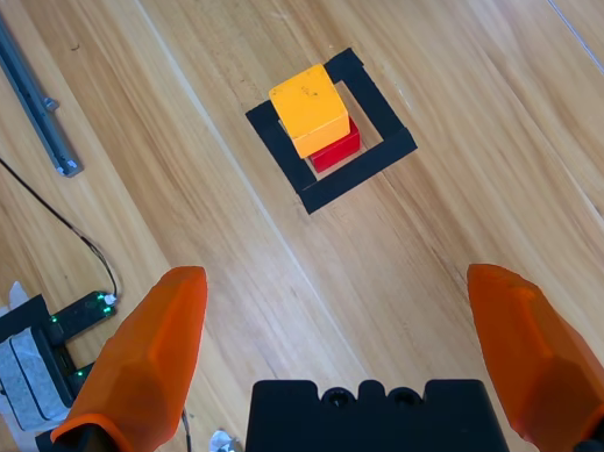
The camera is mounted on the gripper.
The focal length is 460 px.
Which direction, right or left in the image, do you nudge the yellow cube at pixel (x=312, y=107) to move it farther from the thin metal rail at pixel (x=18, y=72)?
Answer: right
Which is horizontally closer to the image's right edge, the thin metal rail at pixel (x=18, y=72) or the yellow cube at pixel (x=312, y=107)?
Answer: the yellow cube
